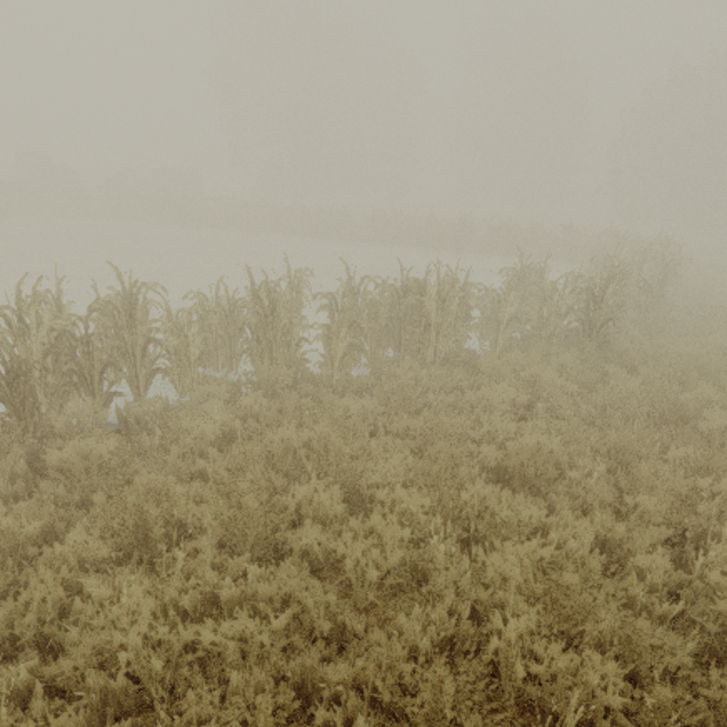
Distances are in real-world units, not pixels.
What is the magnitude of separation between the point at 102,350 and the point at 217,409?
66.3 inches

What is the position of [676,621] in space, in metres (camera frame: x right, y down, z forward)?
(2.68, 2.21, 4.24)

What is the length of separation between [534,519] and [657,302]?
11.1 m

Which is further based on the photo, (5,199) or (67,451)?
(5,199)

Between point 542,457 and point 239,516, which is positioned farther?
point 542,457

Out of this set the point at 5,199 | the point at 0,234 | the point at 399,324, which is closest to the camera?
the point at 399,324

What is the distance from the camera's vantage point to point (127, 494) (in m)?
4.69

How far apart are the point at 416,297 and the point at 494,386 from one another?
9.18 ft

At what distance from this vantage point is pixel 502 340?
10.9 m

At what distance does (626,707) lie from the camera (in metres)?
3.29

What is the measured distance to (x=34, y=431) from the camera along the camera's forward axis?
6330 mm

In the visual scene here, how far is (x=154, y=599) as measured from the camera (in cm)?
383

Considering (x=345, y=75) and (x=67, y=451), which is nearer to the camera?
(x=67, y=451)

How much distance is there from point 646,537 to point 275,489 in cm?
367

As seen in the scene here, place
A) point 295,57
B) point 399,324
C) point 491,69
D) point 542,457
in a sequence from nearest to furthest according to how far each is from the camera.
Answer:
1. point 542,457
2. point 399,324
3. point 295,57
4. point 491,69
